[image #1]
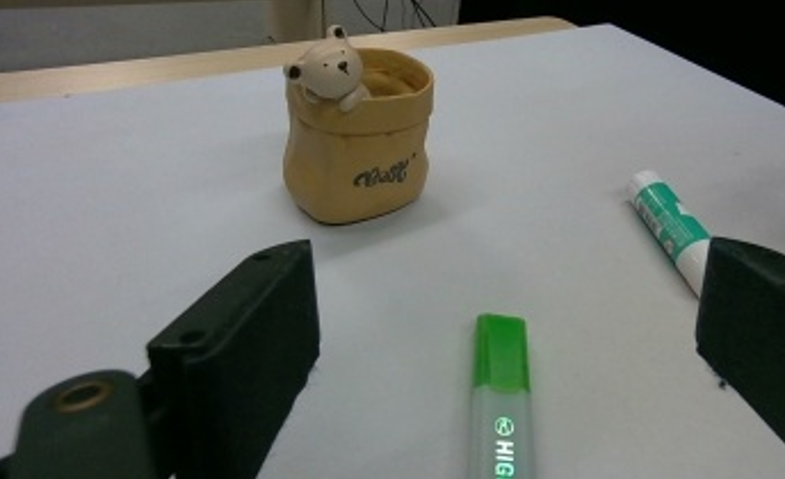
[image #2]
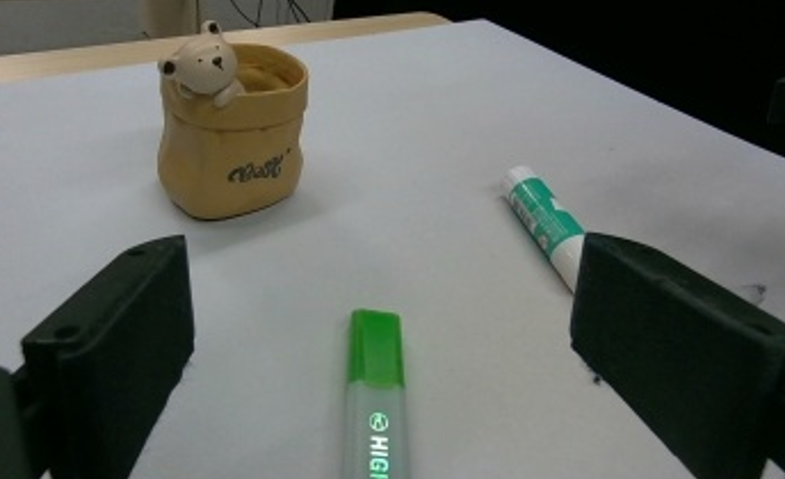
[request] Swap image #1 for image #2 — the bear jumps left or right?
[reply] Left
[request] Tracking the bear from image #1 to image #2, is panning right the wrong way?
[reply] Yes
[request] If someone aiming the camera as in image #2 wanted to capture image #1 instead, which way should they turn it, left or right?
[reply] Left
